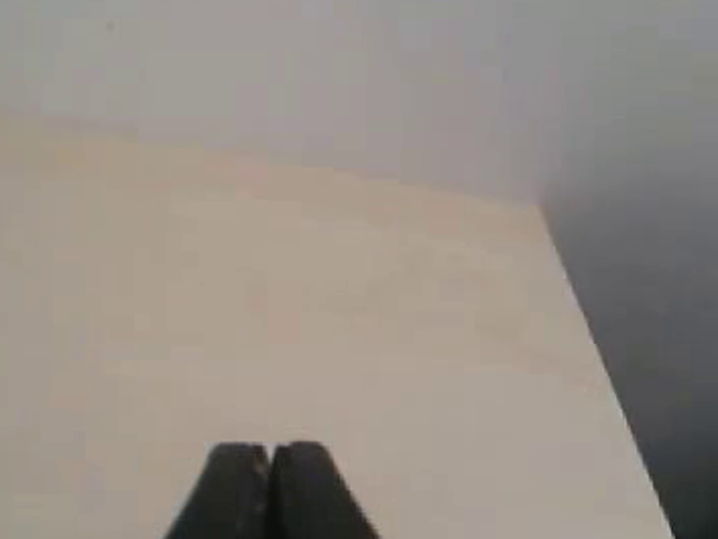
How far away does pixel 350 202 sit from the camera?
67.3cm

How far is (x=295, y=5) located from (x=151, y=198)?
0.143 meters

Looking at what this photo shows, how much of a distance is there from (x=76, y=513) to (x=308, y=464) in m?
0.371

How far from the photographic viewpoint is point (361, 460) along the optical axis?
54.1 cm

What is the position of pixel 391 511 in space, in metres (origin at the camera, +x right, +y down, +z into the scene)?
(0.016, 0.125, 0.529)

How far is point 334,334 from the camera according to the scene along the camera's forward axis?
23.22 inches

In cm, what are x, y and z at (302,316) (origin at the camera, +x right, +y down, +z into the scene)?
(-3.3, 2.7, 58.8)

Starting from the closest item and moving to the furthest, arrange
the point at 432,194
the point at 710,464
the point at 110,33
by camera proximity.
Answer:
the point at 110,33 → the point at 432,194 → the point at 710,464

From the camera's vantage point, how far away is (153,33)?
0.578m

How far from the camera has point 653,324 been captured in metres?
0.920

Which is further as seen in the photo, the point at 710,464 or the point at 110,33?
the point at 710,464

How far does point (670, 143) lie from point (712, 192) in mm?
75

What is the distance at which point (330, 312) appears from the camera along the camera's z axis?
600 millimetres

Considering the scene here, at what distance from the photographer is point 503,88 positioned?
0.666m

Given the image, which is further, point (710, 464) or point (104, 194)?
point (710, 464)

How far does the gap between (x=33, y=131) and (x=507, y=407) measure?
329 mm

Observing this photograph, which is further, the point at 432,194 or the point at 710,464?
the point at 710,464

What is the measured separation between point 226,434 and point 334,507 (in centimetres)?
42.2

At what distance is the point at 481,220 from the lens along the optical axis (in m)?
0.721

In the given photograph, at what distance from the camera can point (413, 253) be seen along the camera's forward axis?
2.191 feet

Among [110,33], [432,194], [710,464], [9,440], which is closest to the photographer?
[9,440]

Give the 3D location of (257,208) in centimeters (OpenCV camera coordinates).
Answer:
(-6.4, -3.9, 62.8)

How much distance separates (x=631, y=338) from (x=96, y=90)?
21.61 inches
